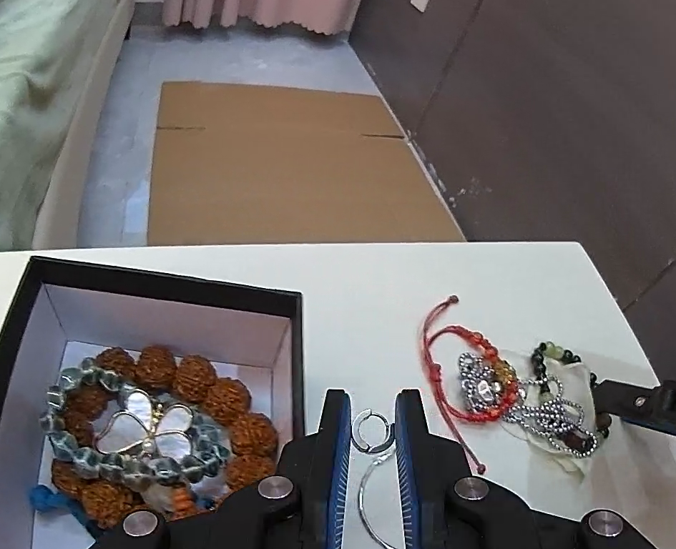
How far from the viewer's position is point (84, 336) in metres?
0.164

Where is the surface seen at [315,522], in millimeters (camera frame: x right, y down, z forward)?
(-5, 44, 70)

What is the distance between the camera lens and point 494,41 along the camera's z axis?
84.0 centimetres

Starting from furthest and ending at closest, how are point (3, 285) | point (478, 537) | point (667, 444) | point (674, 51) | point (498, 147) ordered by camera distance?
point (498, 147) > point (674, 51) > point (667, 444) > point (3, 285) > point (478, 537)

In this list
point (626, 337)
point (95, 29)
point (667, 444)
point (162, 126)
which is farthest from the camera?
point (162, 126)

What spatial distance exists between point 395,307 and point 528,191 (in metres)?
0.680

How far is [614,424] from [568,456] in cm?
5.2

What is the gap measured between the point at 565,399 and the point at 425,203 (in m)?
0.854

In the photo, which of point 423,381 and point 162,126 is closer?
point 423,381

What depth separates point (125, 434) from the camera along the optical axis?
0.473 feet

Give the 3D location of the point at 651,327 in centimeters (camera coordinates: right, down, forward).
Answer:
(48.0, 7.8, 55.0)

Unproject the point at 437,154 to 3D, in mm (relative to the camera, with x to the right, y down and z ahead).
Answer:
(251, -310, 1079)

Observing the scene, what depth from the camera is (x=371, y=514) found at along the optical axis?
16.4cm

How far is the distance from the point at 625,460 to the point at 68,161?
2.209ft

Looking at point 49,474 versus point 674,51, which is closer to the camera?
point 49,474

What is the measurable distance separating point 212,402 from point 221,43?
4.835 ft

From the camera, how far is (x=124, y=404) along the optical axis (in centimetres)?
14.9

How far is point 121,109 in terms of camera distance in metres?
0.978

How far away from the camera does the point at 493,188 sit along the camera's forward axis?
895 millimetres

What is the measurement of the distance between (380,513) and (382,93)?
1355mm

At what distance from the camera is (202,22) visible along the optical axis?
1.259 meters

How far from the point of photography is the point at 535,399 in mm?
214

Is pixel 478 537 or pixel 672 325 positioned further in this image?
pixel 672 325
